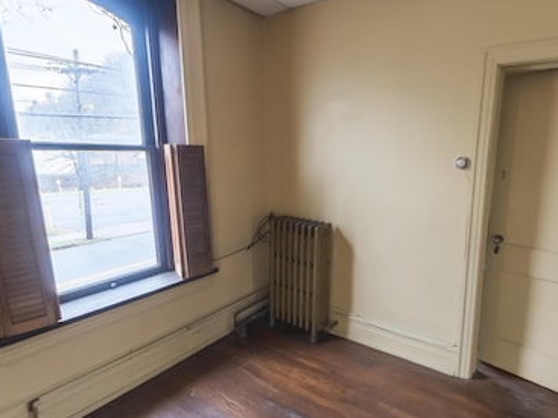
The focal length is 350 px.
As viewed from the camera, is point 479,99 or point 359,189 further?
point 359,189

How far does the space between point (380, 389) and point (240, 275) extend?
1402 millimetres

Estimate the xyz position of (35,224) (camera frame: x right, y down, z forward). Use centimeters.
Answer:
(-108, 7, 184)

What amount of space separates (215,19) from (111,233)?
157 cm

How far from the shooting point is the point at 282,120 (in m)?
2.85

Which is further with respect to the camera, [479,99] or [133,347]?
[133,347]

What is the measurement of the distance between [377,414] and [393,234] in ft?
3.65

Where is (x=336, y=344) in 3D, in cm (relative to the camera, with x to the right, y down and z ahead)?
(47, 105, 264)

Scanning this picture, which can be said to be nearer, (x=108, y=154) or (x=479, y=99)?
(x=479, y=99)

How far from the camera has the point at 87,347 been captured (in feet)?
6.99

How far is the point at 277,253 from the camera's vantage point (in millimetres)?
2844

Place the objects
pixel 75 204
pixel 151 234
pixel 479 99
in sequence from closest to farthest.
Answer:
pixel 479 99
pixel 75 204
pixel 151 234

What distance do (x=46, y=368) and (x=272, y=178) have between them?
1841 millimetres

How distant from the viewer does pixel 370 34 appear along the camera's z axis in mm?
2237

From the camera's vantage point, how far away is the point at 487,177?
1850mm

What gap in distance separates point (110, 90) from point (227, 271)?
143 cm

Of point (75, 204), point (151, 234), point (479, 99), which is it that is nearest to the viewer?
point (479, 99)

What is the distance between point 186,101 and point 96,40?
0.53 metres

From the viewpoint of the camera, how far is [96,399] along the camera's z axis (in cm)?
219

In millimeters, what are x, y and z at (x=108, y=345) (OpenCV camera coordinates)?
(-946, 795, 2217)

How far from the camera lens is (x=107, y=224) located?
2.30m

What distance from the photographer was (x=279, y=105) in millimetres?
2850

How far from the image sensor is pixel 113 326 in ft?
7.29
